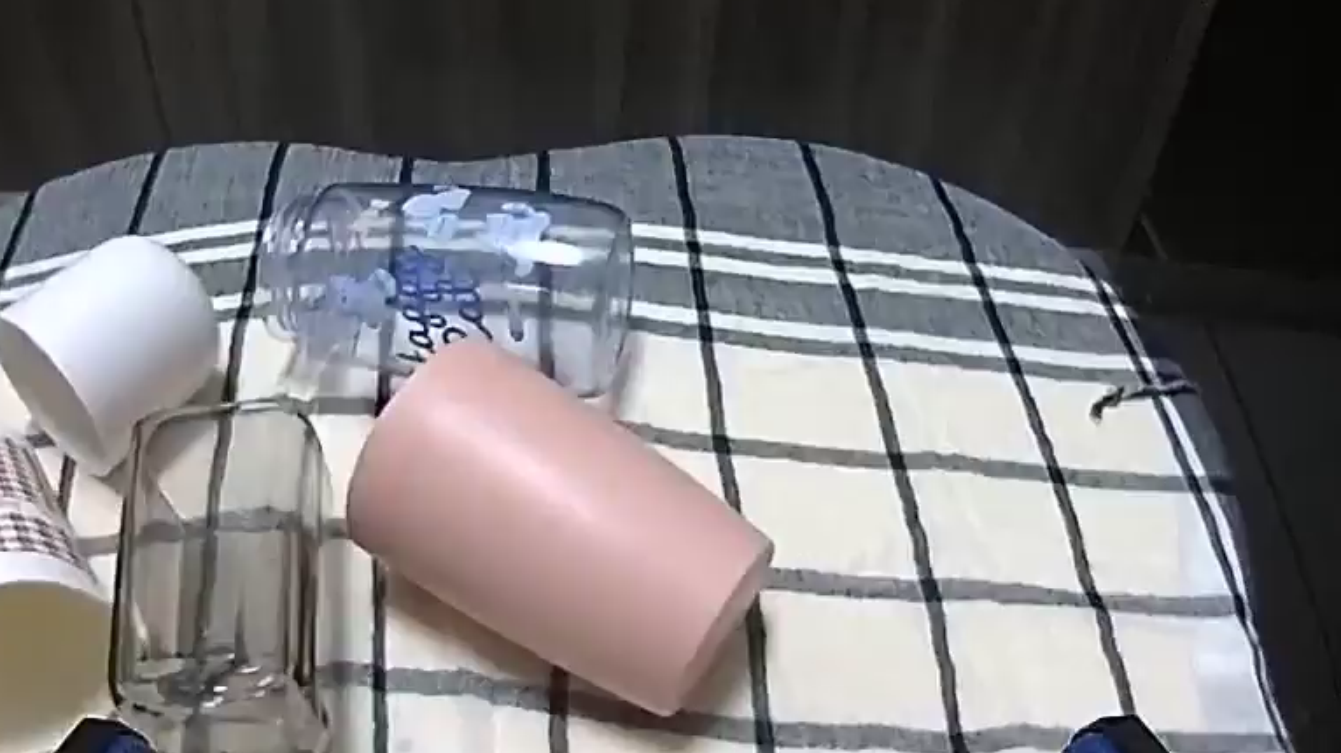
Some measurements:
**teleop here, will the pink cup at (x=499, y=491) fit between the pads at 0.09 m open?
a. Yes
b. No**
a.

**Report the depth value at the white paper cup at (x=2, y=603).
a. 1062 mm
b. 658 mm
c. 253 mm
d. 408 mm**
c.

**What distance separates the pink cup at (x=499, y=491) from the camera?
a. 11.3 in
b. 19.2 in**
a.

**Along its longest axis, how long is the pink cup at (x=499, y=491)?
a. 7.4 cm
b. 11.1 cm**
b.

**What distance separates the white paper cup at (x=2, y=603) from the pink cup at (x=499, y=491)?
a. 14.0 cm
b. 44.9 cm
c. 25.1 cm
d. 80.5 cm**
a.

